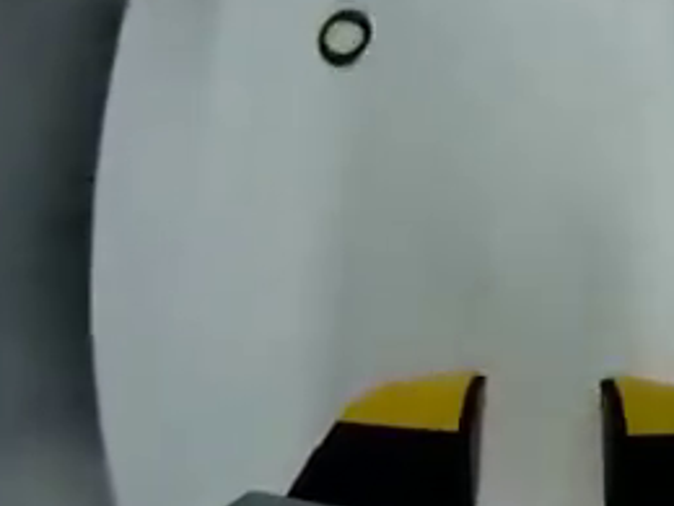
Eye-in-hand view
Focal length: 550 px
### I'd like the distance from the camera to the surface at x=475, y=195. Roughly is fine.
15 centimetres

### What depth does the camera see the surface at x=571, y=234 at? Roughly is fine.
14 centimetres

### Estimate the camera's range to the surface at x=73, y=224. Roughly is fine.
21 centimetres

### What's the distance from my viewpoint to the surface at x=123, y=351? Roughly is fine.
20 centimetres

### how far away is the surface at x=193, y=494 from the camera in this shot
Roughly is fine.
19 centimetres

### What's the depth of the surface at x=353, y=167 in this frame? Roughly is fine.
16 centimetres

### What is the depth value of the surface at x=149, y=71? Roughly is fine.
20 centimetres

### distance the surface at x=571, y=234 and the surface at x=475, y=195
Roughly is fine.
3 centimetres

